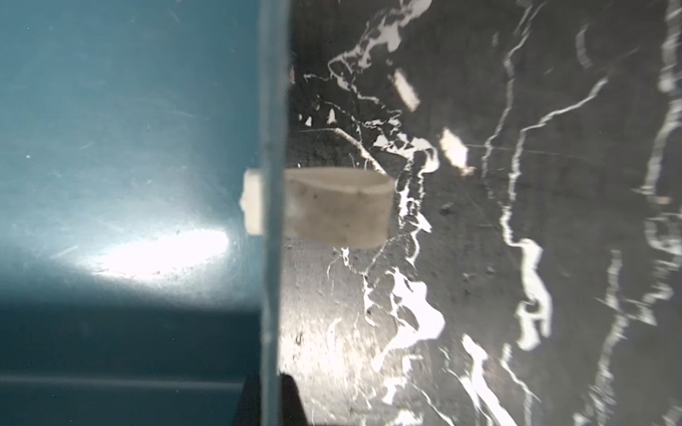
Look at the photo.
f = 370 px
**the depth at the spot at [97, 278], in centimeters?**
13.5cm

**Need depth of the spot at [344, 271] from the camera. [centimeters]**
21.2cm

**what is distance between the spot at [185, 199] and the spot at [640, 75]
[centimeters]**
18.7cm

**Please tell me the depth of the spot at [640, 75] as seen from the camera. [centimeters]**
16.9cm

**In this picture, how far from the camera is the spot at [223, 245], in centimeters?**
13.9cm

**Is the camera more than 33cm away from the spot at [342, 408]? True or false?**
False

